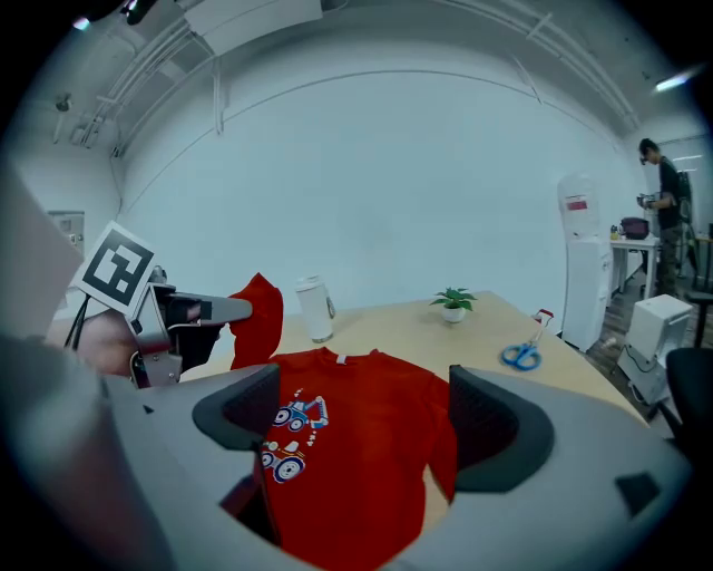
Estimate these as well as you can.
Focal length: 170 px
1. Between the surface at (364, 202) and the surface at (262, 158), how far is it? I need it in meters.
0.650 meters
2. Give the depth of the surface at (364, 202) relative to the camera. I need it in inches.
30.4 inches
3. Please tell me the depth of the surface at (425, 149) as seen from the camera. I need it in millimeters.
697 millimeters
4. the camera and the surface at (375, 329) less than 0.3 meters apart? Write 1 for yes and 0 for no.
0
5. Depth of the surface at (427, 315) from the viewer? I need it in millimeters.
505 millimeters
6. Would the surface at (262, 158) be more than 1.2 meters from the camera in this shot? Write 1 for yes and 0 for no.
0
